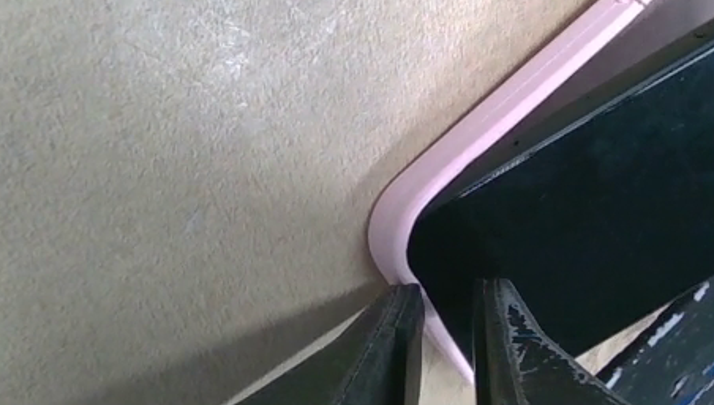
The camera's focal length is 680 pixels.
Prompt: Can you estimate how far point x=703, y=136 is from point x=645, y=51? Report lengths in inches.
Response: 1.8 in

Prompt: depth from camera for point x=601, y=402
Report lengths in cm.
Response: 7.7 cm

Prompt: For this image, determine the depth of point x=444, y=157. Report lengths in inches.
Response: 5.6 in

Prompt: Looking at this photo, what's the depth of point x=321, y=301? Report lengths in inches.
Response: 5.8 in

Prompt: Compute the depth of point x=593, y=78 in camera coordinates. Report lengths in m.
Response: 0.167 m

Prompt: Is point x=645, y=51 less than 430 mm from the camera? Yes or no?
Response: yes

